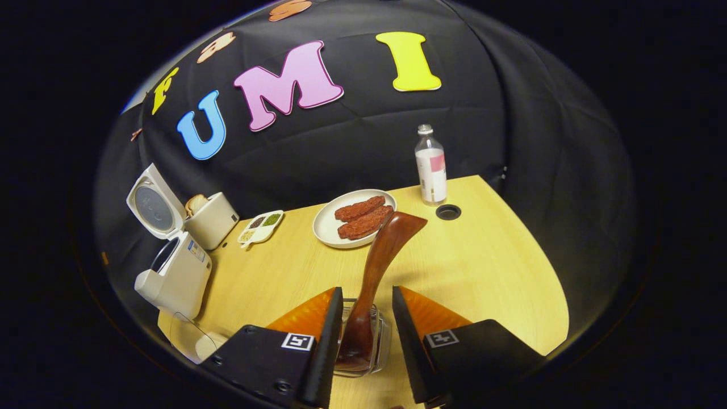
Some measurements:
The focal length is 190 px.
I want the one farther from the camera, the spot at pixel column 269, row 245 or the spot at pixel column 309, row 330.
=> the spot at pixel column 269, row 245
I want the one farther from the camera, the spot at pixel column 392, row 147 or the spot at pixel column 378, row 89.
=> the spot at pixel column 392, row 147
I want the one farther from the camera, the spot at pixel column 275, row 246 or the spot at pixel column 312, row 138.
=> the spot at pixel column 312, row 138
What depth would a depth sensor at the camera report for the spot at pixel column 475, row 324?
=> 2.4 inches
